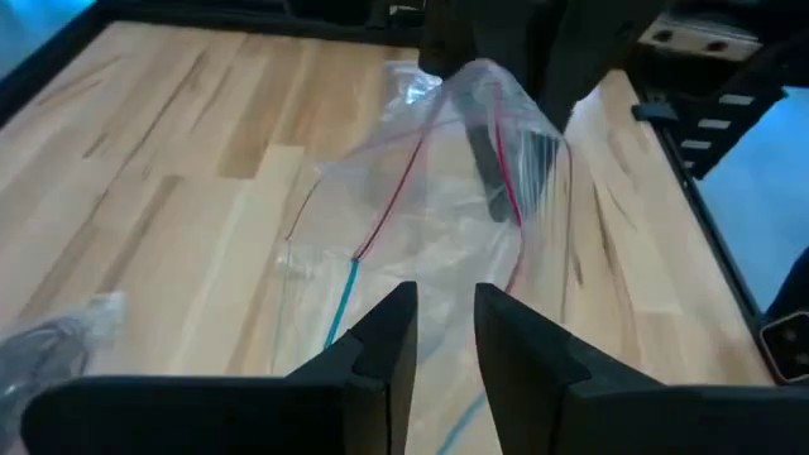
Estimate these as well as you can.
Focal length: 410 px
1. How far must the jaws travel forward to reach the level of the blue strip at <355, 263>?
About 224 millimeters.
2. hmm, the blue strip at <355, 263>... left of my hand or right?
Left.
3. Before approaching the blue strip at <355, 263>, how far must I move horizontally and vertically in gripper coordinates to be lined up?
56 millimeters left, 90 millimeters down.
